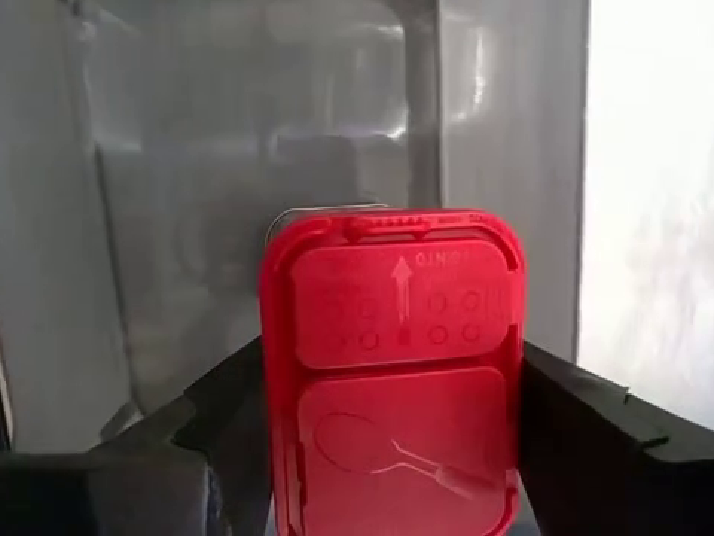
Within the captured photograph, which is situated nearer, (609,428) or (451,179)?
(609,428)

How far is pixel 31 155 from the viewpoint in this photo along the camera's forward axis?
0.165m

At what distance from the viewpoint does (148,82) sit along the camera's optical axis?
163 millimetres

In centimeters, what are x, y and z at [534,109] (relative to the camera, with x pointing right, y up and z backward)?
(6.4, 5.7, -17.4)

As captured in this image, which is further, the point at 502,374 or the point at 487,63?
the point at 487,63

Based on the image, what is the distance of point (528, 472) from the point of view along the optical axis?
0.287ft

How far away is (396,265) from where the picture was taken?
0.271 feet

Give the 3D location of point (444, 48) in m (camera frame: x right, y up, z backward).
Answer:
(0.030, 0.076, -0.168)

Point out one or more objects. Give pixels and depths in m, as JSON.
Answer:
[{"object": "red-capped jar", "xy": [387, 365], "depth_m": 0.084}]

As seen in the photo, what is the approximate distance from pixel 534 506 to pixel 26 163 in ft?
0.610

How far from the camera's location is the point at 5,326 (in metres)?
0.175

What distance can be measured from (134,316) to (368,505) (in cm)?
12.8

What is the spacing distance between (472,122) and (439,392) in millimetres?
118

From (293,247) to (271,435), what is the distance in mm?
33

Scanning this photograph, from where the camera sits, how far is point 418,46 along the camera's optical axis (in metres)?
0.167

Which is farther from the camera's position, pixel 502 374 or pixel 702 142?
pixel 702 142

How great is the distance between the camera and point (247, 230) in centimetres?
17.5

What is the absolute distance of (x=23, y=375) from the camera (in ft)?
0.586
